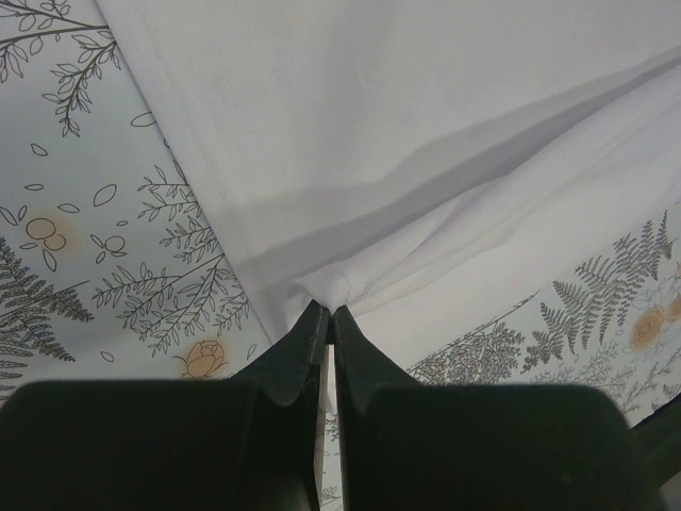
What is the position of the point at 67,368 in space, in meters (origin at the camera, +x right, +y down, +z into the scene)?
(-0.107, 0.044, 0.167)

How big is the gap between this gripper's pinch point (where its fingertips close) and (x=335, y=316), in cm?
2.6

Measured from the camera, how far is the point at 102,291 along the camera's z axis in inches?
6.42

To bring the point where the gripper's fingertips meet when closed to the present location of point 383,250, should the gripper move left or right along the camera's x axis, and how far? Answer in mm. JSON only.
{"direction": "right", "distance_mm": 24}

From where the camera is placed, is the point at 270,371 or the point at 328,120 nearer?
the point at 270,371

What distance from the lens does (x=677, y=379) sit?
0.394 m

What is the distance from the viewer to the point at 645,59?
0.240 m

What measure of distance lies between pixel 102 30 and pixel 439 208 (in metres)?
0.151

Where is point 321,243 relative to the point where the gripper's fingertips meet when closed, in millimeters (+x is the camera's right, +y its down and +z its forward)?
(-3, -25, 45)

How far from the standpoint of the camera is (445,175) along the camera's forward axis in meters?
0.210

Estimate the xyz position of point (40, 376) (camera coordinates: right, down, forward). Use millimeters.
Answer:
(-116, 47, 164)

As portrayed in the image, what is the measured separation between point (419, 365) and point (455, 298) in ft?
0.150

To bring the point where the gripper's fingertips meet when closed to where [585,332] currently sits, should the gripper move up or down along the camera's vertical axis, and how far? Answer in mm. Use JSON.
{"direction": "down", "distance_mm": 36}

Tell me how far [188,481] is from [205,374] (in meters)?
0.175

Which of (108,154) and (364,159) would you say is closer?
(108,154)

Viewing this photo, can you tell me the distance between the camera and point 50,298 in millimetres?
157

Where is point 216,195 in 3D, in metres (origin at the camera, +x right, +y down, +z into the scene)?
(-0.047, -0.026, 0.169)

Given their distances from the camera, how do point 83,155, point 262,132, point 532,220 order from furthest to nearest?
point 532,220, point 262,132, point 83,155

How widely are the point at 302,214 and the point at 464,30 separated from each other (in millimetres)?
112

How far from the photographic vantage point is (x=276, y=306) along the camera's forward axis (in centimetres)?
19.5

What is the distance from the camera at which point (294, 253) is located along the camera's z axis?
0.191m

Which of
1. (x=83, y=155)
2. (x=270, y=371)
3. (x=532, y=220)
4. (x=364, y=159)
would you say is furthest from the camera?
(x=532, y=220)

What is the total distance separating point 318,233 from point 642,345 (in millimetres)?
320

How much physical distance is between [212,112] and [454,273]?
0.147m

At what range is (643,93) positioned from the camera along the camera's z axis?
0.240 meters

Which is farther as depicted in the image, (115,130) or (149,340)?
(149,340)

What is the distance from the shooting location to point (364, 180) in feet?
0.634
